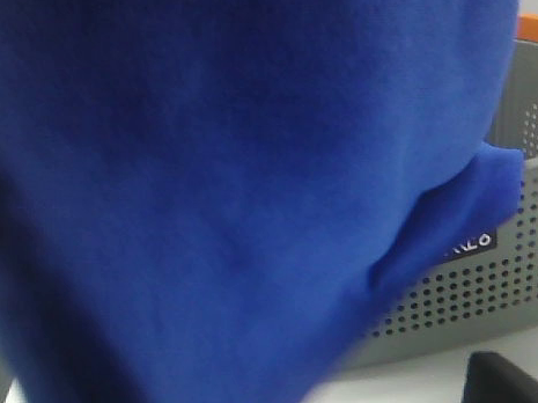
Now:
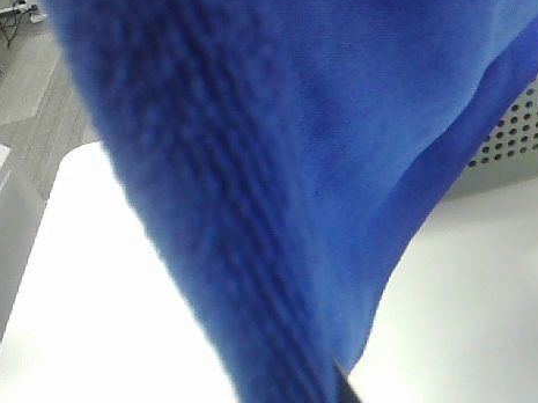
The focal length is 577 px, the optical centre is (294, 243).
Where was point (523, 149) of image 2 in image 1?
[514, 301]
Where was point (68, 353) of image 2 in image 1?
out of view
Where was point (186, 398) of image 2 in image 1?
out of view
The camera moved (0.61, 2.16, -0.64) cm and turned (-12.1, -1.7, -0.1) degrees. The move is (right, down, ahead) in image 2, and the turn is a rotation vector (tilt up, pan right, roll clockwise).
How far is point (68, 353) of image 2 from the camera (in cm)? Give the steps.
Match in image 1: out of view, so can't triangulate
Estimated depth ≈ 42.7 cm
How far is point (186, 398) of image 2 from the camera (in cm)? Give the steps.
Match in image 1: out of view, so can't triangulate
Estimated depth ≈ 37.8 cm
